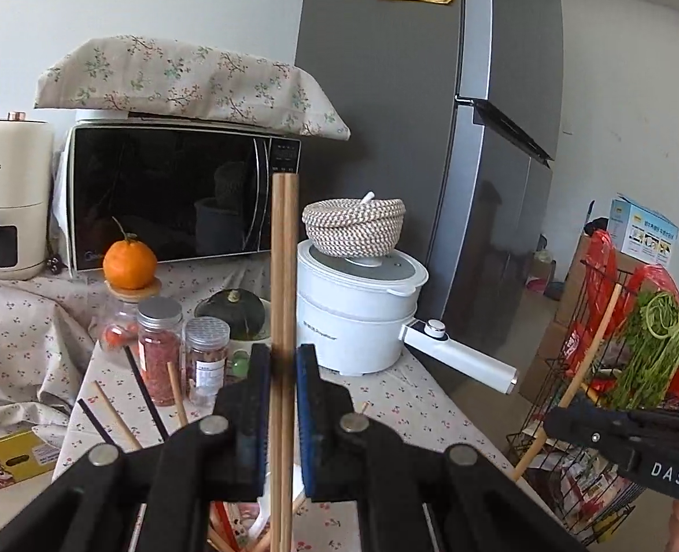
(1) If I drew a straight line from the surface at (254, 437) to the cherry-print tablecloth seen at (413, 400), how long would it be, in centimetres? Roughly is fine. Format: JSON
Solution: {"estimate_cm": 53}
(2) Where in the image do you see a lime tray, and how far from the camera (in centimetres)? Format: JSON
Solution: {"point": null, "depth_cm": null}
